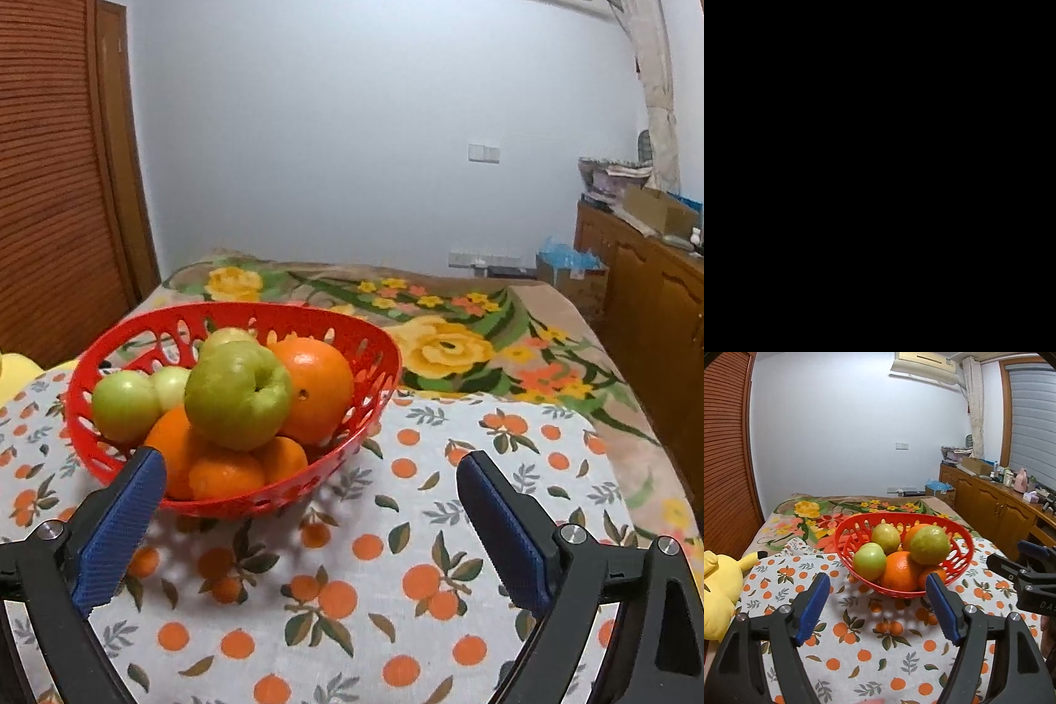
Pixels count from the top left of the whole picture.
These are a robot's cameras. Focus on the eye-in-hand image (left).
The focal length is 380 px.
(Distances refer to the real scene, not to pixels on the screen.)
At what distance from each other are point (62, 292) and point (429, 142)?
177.5 cm

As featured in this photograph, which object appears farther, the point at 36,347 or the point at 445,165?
the point at 445,165

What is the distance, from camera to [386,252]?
2108 mm

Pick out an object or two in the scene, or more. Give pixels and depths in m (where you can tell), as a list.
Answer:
- basket (358, 429)
- wooden louvred wardrobe (10, 149): 0.572 m
- floral bedspread (471, 329): 1.043 m

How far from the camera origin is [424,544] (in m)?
0.235

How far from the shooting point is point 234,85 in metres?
1.627

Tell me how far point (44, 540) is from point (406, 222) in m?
2.116

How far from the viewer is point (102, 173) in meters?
0.961

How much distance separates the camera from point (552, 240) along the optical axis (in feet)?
6.321

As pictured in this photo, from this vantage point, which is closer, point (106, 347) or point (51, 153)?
point (106, 347)

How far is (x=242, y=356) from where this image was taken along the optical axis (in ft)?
0.646

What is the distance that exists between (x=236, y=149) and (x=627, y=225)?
2.018 m

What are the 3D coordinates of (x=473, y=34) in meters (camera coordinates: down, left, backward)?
(-1.591, -0.674, -1.374)

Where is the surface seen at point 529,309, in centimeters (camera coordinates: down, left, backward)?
(-13.1, -57.5, -113.3)

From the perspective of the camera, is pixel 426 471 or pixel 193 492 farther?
pixel 426 471

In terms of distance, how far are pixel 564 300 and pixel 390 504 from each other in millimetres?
1231

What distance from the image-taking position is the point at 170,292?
1193mm

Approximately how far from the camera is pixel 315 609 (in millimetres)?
195
